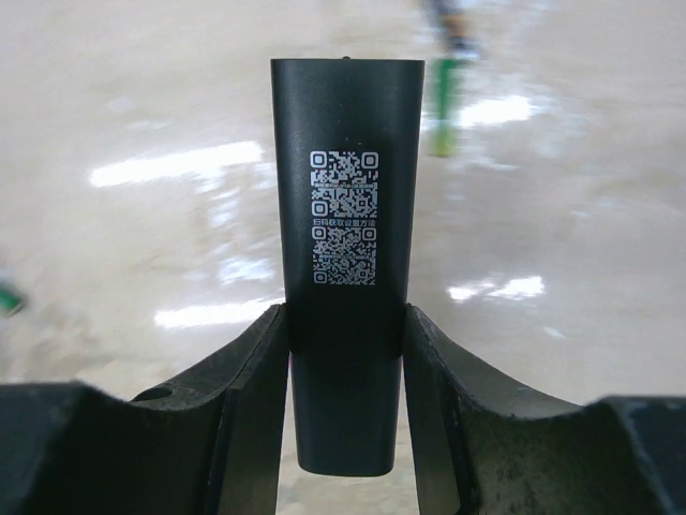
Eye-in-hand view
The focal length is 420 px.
depth gap the surface at x=114, y=162 vs the surface at x=323, y=357 (cm)	8.9
depth gap the surface at x=444, y=101 vs the surface at x=346, y=350 (cm)	6.2
depth gap the surface at x=227, y=47 vs the surface at x=293, y=230 (cm)	8.6
camera depth of the surface at x=203, y=32 (cm)	20.9
straight-line distance the surface at x=444, y=101 to the surface at x=114, y=162 (cm)	17.8
